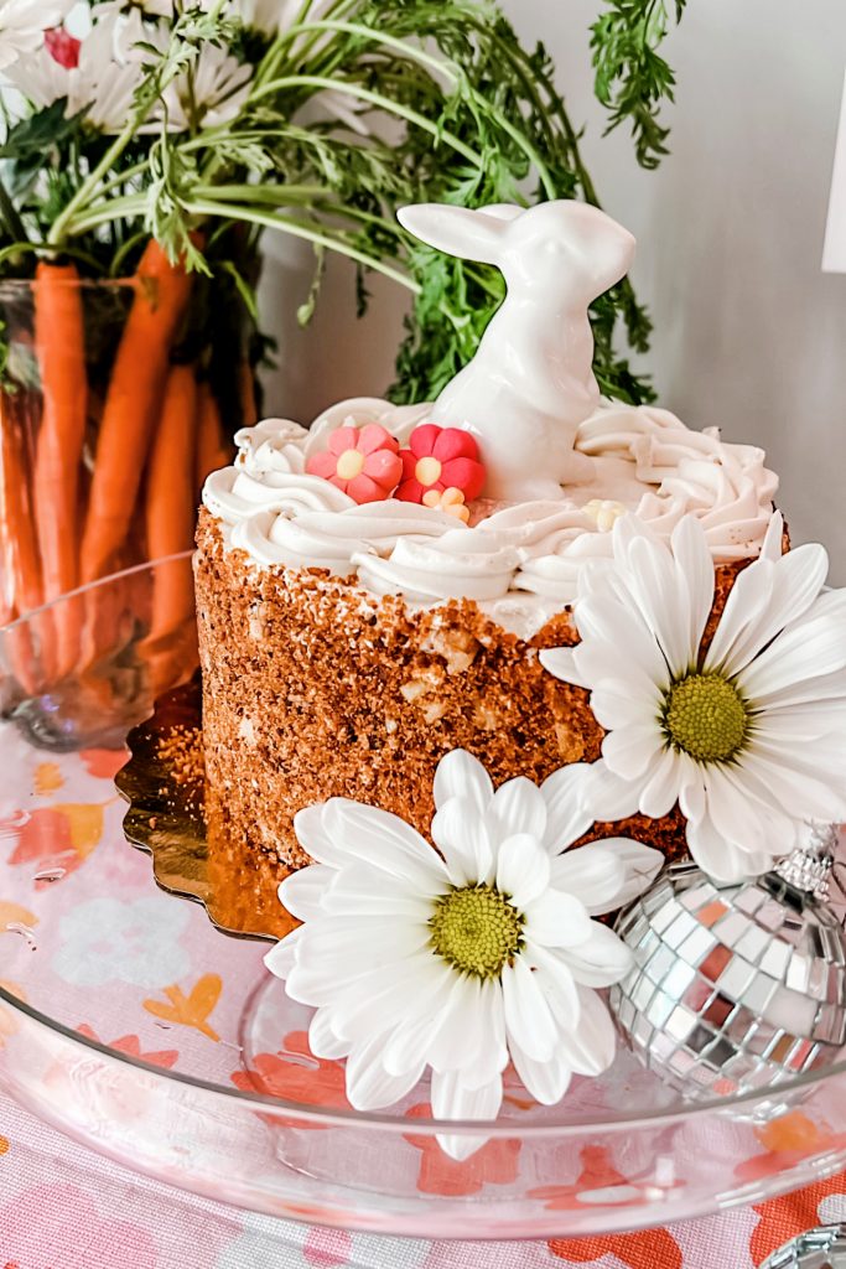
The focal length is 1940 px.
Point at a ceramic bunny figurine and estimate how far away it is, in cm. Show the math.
Location: (528, 335)
Edges: (525, 497), (530, 208)
Size in the image = sqrt((530 - 525)**2 + (497 - 208)**2) = 289 px
Real size ~ 7.3 cm
Depth = focal length * real size / size in the image = 1940 * 7.3 / 289 = 49.0 cm
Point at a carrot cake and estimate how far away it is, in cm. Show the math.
Location: (439, 569)
Edges: (211, 817), (627, 244)
Size in the image = sqrt((627 - 211)**2 + (817 - 244)**2) = 708 px
Real size ~ 17.4 cm
Depth = focal length * real size / size in the image = 1940 * 17.4 / 708 = 47.7 cm
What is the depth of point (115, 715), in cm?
60.2
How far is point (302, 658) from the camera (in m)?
0.468
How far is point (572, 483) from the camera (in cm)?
51.5
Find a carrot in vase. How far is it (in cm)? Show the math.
Location: (60, 440)
Edges: (60, 265), (60, 673)
Size in the image = 673 - 265 = 408 px
Real size ~ 13.1 cm
Depth = focal length * real size / size in the image = 1940 * 13.1 / 408 = 62.3 cm
